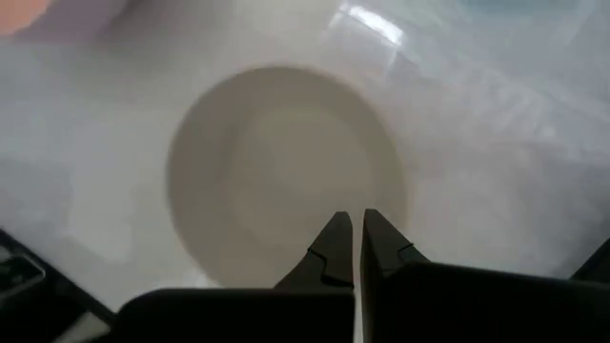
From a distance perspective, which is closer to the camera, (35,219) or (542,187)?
(542,187)

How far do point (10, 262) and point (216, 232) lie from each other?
0.26 metres

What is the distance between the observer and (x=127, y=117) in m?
0.28

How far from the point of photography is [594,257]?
0.647ft

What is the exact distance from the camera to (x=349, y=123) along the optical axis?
232mm

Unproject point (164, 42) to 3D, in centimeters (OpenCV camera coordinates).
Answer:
(-12.3, -11.3, 26.4)

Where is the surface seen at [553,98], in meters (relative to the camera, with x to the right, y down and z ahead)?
(0.155, -0.046, 0.191)

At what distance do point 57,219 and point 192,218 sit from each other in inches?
6.64

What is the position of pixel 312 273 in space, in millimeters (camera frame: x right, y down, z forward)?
(1, 22, 67)

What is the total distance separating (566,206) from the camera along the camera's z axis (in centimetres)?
19.6

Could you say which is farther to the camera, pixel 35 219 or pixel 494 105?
pixel 35 219

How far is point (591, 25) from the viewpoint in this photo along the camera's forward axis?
7.13 inches

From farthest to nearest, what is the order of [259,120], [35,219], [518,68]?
[35,219]
[259,120]
[518,68]

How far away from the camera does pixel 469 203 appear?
0.21 metres

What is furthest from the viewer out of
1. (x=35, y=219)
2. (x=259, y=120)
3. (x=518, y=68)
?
(x=35, y=219)

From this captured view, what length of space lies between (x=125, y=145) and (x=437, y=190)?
277 millimetres

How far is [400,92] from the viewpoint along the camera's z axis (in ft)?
0.71

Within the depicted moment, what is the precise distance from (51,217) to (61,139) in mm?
86

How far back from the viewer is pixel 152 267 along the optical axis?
11.72 inches

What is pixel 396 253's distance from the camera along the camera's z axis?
0.236 feet

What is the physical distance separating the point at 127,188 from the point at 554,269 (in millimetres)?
354

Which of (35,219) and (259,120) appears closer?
(259,120)

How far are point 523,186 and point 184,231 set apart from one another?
26.8 centimetres
